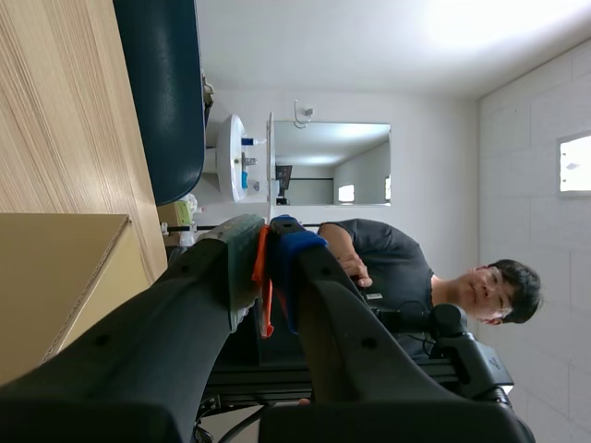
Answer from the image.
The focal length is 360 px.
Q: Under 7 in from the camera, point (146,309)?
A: yes
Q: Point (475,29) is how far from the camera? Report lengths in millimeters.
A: 1793
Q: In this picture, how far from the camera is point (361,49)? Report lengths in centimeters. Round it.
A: 206
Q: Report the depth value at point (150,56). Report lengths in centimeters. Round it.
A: 48
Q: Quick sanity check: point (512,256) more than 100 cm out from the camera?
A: yes
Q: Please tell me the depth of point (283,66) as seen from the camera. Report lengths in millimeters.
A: 2321
